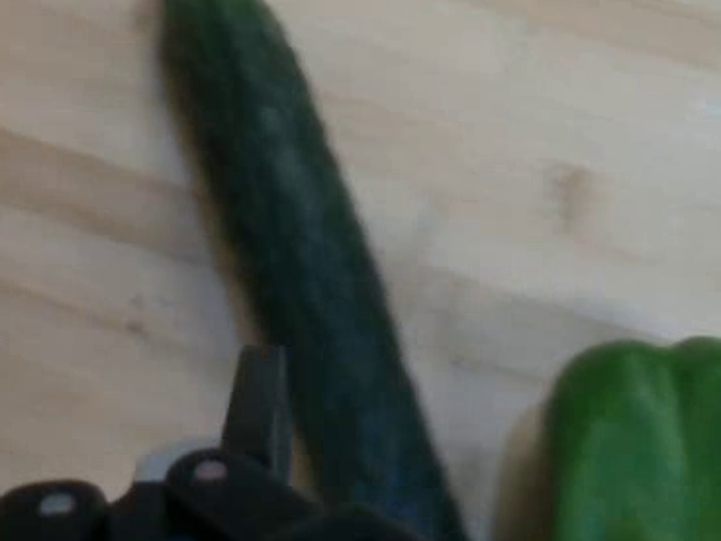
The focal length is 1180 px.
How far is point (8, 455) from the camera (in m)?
0.34
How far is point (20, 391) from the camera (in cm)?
34.6
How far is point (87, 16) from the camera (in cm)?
40.0
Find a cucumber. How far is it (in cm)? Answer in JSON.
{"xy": [238, 85], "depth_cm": 34.6}
